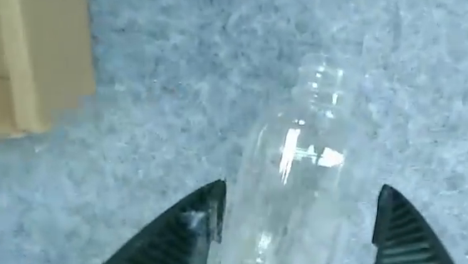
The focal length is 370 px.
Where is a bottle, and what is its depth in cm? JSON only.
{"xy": [285, 209], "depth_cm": 15.1}
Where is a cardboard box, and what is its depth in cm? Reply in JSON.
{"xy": [38, 69], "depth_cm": 9.4}
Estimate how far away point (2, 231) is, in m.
0.163
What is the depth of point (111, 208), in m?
0.157
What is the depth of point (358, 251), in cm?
16.3
